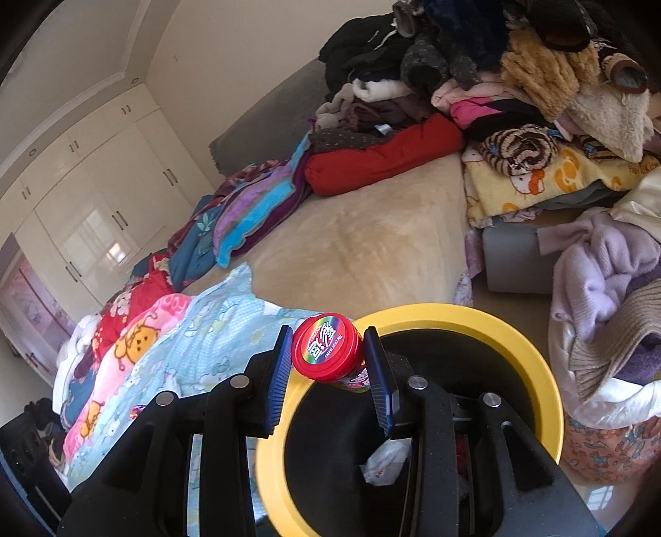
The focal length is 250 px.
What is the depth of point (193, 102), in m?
1.959
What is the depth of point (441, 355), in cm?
25.1
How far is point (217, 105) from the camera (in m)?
1.879
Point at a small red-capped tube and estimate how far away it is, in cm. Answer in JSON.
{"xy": [326, 351], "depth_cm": 11.2}
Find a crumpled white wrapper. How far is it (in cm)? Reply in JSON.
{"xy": [384, 461], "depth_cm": 30.1}
